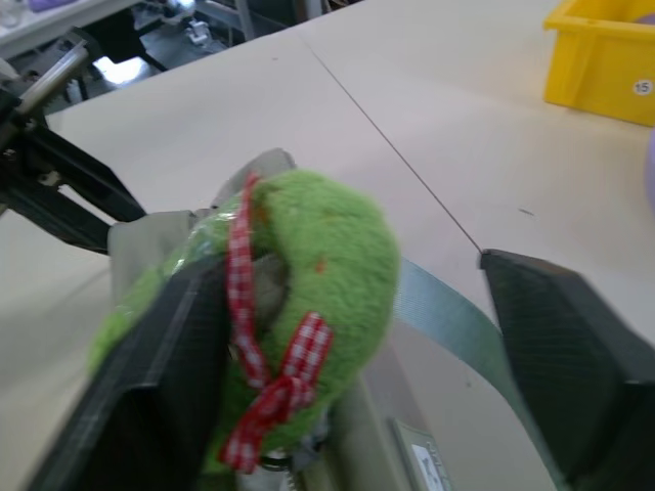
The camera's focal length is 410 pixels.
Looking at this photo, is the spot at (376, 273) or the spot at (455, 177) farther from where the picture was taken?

The spot at (455, 177).

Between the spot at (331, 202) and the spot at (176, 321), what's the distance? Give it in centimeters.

Around 4.5 cm.

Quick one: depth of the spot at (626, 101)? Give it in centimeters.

Around 32.9 cm.

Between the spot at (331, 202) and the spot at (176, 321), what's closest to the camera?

The spot at (176, 321).

